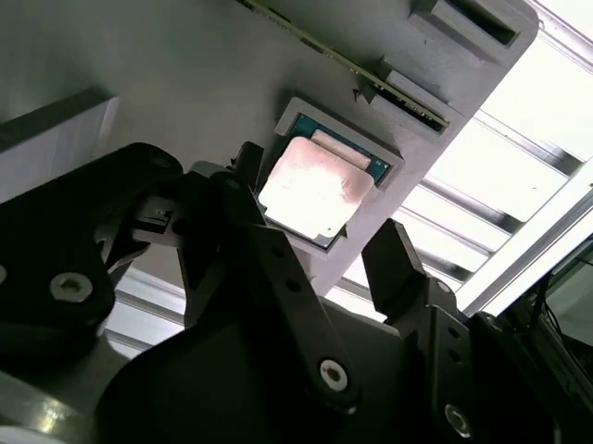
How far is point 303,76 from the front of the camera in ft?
0.52

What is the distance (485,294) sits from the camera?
22.5 centimetres

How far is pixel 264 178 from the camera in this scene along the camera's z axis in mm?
176

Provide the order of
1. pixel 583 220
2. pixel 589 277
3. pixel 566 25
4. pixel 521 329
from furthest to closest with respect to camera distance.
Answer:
pixel 589 277
pixel 521 329
pixel 583 220
pixel 566 25

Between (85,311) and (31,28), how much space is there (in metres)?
0.15

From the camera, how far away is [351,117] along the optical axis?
0.542 feet

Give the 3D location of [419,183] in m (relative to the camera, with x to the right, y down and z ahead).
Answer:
(0.063, -0.018, 0.187)

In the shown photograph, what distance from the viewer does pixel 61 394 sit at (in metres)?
0.06

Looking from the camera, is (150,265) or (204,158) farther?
(150,265)

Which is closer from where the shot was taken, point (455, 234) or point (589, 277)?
point (455, 234)

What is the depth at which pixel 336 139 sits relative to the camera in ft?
0.53

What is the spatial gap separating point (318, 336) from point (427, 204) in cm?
14.2

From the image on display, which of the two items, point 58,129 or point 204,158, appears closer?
point 58,129

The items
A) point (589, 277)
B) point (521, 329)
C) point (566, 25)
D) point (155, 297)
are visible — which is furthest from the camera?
point (589, 277)

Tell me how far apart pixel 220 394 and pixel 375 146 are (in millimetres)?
126

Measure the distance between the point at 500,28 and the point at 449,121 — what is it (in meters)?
0.04

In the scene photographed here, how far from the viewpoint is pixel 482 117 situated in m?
0.17

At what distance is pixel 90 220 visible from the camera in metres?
0.08

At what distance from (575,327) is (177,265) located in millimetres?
1426

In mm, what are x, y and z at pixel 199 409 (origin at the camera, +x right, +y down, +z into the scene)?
(-15, 30, 57)

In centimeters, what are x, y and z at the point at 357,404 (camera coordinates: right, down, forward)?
(1.1, 3.2, 6.2)

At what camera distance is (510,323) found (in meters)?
0.95

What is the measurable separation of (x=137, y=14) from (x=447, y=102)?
0.14 m
